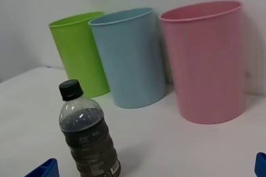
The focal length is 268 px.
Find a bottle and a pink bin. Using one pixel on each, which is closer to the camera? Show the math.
Bottle: at (89, 141), depth ≈ 40.0 cm
Pink bin: at (203, 63), depth ≈ 50.0 cm
Compare the depths: 40.0 < 50.0
Closer to the camera: bottle
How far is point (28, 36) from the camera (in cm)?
115.4
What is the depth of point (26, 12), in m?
1.081
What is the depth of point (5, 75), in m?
1.506
